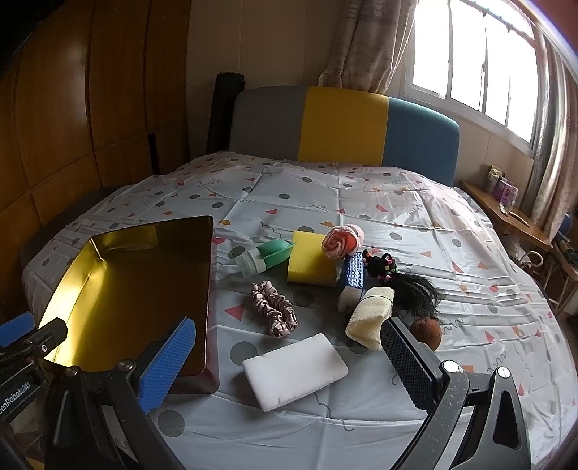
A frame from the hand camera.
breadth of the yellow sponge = 6 centimetres
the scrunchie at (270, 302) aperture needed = 4 centimetres
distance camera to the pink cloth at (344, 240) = 29 centimetres
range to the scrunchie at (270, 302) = 28 centimetres
